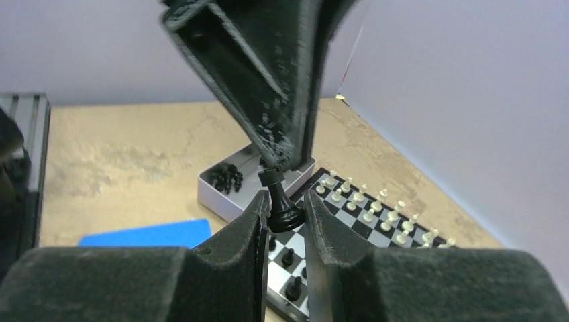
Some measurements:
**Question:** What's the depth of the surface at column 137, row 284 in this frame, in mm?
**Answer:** 31

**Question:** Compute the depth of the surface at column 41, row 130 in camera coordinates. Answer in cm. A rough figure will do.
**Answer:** 49

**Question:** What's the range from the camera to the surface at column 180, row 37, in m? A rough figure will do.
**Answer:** 0.12

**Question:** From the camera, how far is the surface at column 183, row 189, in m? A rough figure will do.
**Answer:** 0.47

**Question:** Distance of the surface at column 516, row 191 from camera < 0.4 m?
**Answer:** no

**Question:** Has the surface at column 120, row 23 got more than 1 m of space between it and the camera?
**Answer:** no

